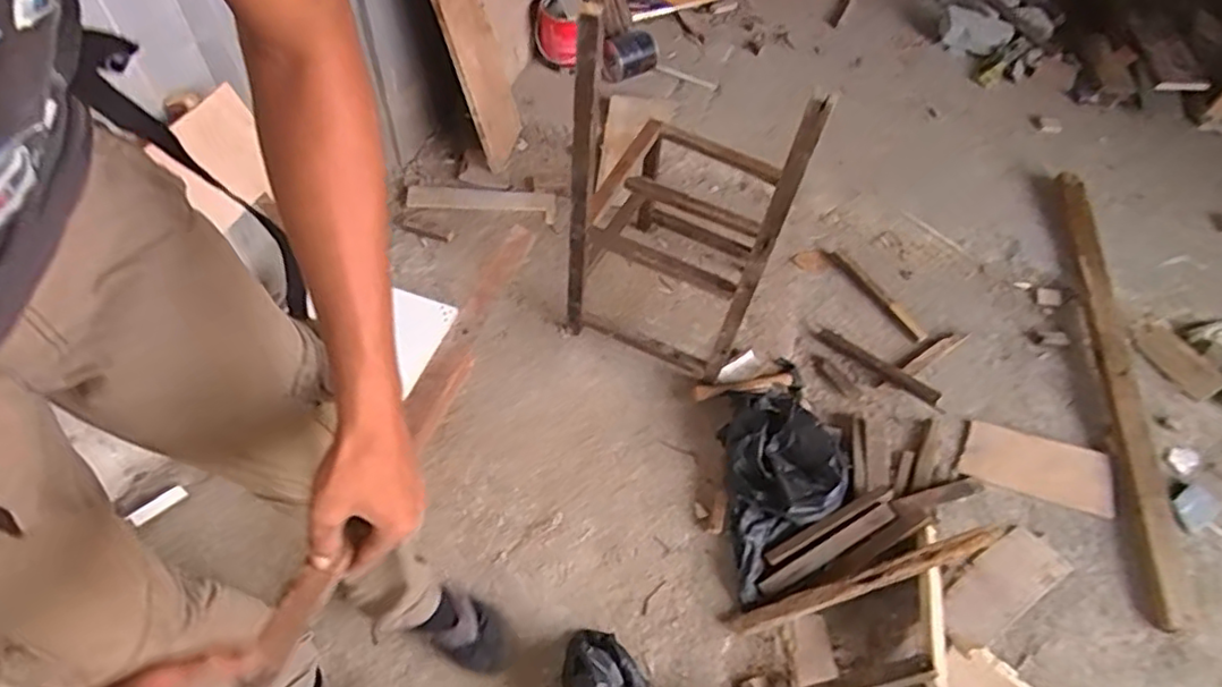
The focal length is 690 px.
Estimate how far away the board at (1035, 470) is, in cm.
136.8
